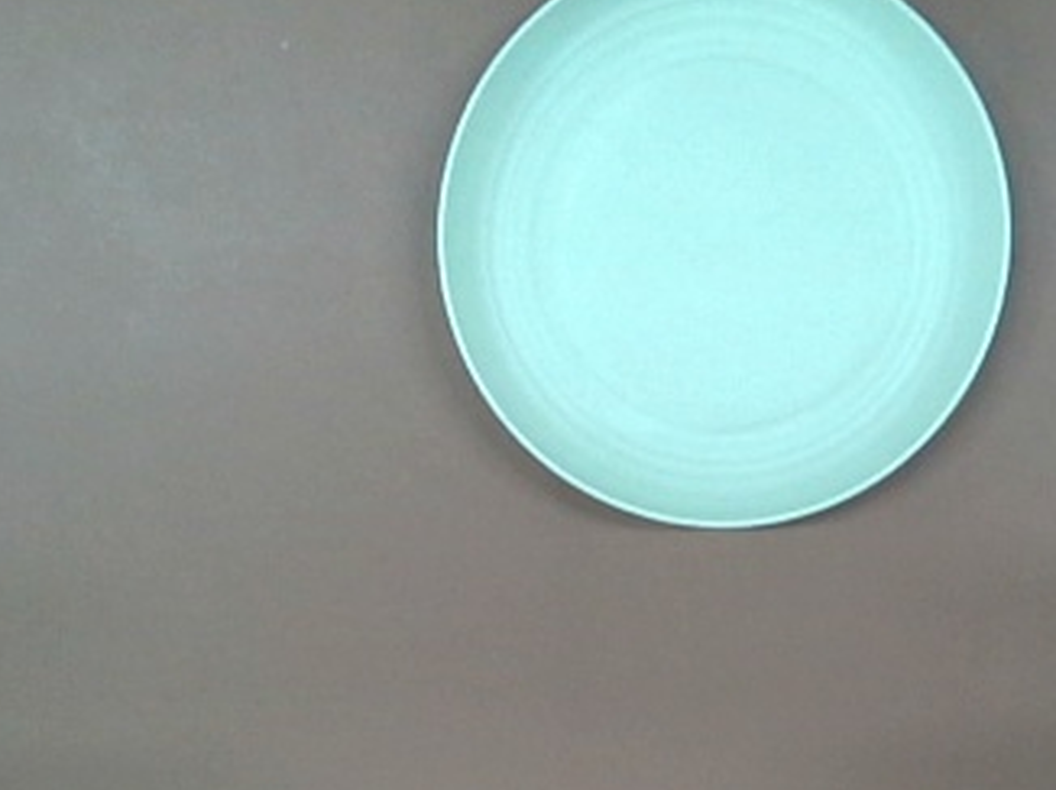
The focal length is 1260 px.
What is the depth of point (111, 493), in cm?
54.4
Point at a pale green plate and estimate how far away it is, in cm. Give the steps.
Position in the image: (727, 212)
Opposite edges: (438, 233), (1009, 233)
Size in the image = 1009 - 438 = 571 px
Physical size ~ 22.7 cm
Depth = focal length * physical size / size in the image = 1260 * 22.7 / 571 = 50.1 cm
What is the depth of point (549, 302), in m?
0.517
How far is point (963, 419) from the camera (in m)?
0.529
